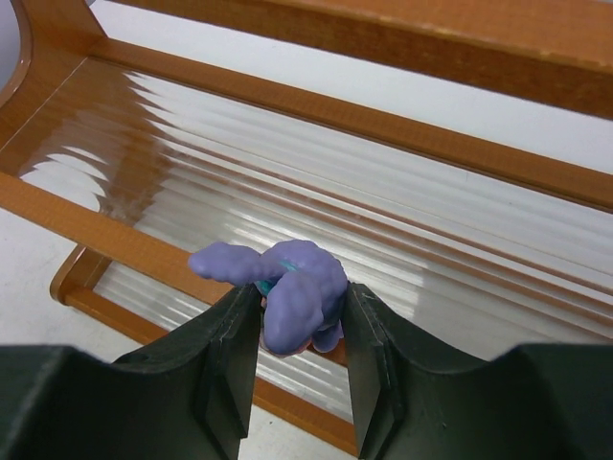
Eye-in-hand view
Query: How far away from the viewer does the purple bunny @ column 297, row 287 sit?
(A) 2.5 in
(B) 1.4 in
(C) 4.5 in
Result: C
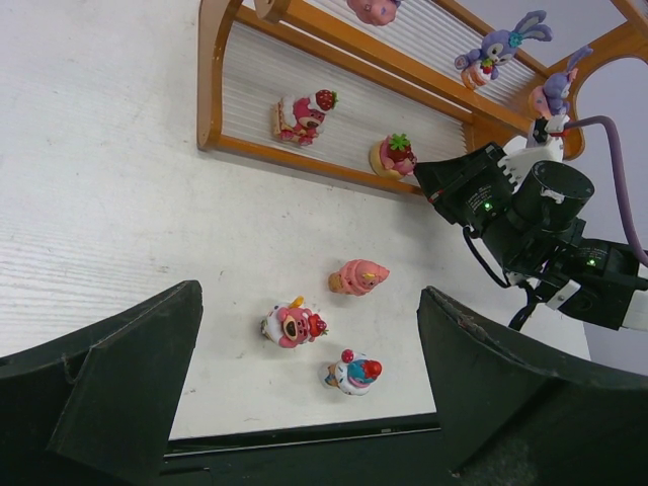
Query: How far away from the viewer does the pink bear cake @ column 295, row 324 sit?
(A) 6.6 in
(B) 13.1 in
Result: B
